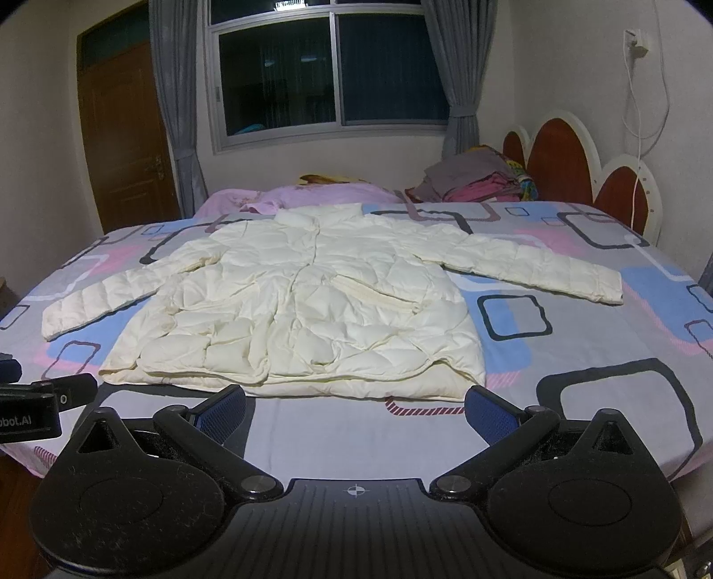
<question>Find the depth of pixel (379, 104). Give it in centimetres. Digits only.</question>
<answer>191.5</answer>
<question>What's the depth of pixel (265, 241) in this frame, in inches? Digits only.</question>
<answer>27.3</answer>
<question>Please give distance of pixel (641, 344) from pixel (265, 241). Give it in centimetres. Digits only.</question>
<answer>74.3</answer>
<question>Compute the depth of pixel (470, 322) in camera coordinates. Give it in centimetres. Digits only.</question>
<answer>40.1</answer>
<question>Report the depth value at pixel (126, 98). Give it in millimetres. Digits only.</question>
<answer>1584</answer>
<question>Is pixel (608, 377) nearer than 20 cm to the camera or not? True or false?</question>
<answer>False</answer>
